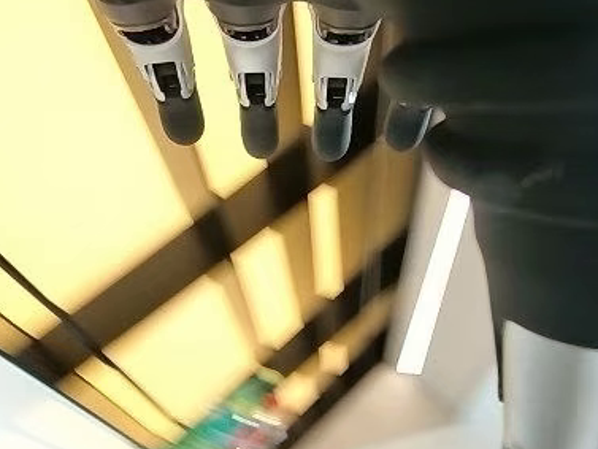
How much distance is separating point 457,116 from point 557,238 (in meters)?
0.020

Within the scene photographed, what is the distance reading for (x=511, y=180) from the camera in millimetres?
62

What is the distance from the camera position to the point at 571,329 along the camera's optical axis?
0.067 meters

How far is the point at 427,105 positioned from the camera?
0.224 ft

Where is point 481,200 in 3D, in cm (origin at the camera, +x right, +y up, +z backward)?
(2.4, 0.3, -6.8)

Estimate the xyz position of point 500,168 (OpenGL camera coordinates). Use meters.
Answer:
(0.025, 0.007, -0.063)

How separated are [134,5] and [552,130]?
0.076 m

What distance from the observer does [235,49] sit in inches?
5.75

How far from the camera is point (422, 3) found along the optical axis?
0.195ft

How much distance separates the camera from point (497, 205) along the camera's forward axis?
0.066 m

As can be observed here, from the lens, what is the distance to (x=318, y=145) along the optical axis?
0.621 feet

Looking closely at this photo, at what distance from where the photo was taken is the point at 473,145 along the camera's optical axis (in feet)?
0.213

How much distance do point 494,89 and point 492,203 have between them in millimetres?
15

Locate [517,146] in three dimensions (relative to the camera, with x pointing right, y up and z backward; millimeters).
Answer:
(26, 9, -61)

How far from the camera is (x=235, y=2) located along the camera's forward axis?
8.6 cm
